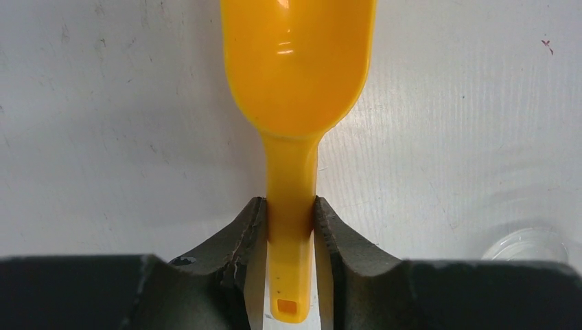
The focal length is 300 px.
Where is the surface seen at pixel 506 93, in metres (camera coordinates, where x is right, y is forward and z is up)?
(0.127, 0.178, 0.045)

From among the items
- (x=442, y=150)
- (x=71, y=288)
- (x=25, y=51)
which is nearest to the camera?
(x=71, y=288)

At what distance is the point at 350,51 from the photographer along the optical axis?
0.362 feet

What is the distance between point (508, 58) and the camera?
0.173m

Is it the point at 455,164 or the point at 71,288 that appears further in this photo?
the point at 455,164

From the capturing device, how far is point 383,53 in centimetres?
16.2

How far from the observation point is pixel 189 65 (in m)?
0.149

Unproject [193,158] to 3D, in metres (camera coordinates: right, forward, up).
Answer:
(-0.055, 0.160, 0.005)

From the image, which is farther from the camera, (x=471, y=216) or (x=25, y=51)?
(x=471, y=216)

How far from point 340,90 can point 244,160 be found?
7.2 centimetres

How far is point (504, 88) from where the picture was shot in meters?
0.177

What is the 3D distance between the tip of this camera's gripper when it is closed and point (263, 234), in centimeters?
3.5

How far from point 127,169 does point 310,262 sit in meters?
0.108

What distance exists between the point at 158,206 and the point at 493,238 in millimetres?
216

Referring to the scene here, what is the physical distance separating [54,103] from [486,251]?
272 millimetres

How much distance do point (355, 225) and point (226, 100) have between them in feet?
0.347

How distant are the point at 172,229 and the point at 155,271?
5.71 inches

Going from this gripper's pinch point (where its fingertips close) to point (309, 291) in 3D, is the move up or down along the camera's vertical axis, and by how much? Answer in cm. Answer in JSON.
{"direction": "down", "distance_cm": 4.7}

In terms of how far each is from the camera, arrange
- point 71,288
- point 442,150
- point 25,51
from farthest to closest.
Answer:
1. point 442,150
2. point 25,51
3. point 71,288

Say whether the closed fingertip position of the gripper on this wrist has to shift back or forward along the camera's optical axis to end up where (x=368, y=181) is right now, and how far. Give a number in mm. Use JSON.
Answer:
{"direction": "forward", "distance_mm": 29}

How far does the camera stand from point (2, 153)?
0.147 m

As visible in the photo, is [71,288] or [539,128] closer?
[71,288]

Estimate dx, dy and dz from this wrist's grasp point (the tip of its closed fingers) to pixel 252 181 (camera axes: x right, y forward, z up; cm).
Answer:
(-2.2, 1.9, 1.1)

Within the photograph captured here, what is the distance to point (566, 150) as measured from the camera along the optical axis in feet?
0.635

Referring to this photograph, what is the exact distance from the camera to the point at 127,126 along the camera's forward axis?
5.98 inches

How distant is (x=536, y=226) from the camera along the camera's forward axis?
0.672 feet

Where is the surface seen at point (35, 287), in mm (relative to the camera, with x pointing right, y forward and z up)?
(-28, 32, -13)
